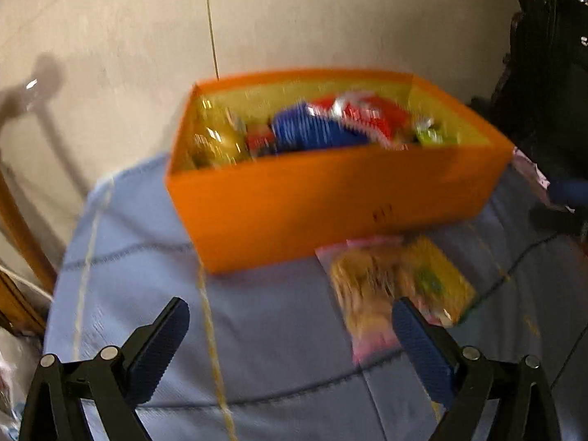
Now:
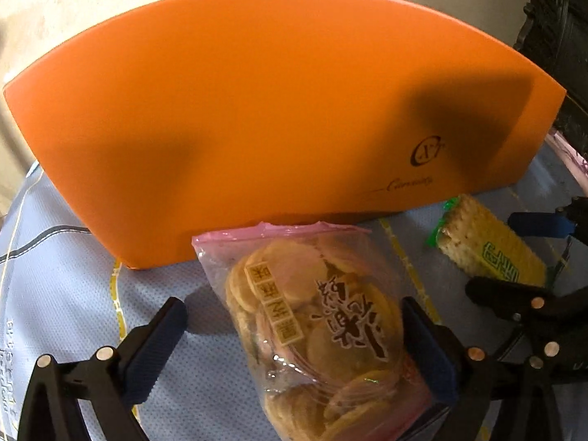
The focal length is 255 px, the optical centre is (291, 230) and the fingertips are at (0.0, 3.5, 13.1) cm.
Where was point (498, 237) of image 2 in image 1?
[437, 265]
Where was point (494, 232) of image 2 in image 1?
[435, 262]
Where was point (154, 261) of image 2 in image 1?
[232, 267]
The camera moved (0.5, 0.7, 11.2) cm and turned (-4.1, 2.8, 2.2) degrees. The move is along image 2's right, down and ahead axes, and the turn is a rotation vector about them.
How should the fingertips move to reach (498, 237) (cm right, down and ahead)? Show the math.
Match in image 1: (437, 265)
Lens distortion: too large to triangulate
Depth by eye ~ 12.6 cm
Right of the camera ~ 13.6 cm
Down from the camera ~ 0.5 cm
From the fingertips = (right, down, depth) - fingertips = (13.6, 0.5, 12.6) - (0.0, 3.5, 13.1) = (13.6, -3.0, -0.5) cm
Would closing now pinch that exact spot? no
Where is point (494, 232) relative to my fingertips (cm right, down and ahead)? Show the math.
Match in image 1: (435, 262)
Lens distortion: too large to triangulate
Depth by eye ~ 12.8 cm
Right of the camera ~ 13.4 cm
Down from the camera ~ 0.2 cm
From the fingertips = (right, down, depth) - fingertips = (13.4, 0.2, 12.8) - (0.0, 3.5, 13.1) = (13.4, -3.3, -0.3) cm
Would closing now pinch that exact spot? no
